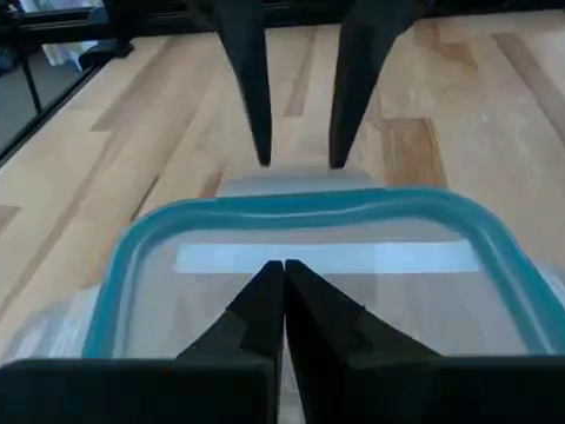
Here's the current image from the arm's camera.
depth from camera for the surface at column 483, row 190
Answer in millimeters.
Close to 215mm.
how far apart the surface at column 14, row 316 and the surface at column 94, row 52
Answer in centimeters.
It comes to 34.1cm.
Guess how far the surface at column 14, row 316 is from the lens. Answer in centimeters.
Depth: 17.9cm.
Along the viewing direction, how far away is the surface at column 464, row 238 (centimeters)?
Its depth is about 18.9cm.
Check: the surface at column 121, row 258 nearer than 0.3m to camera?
yes
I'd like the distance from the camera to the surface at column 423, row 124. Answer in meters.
Depth: 0.264m.
